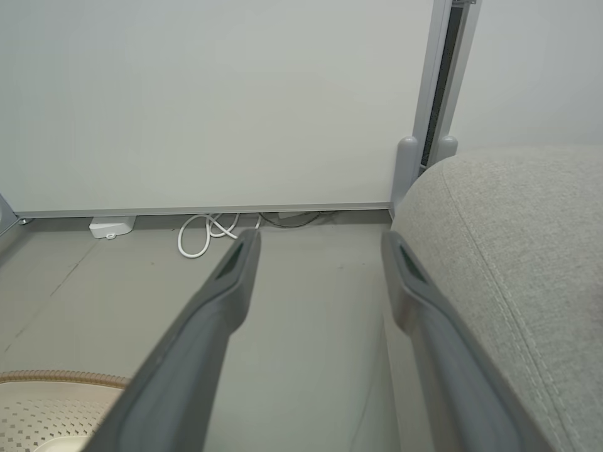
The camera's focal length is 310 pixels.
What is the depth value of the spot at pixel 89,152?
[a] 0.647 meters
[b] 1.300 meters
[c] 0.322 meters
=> a
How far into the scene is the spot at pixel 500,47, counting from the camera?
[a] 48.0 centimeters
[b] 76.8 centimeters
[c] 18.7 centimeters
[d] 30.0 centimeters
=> a
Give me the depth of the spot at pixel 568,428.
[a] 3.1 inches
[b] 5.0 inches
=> b
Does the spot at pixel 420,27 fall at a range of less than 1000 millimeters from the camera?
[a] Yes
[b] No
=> a
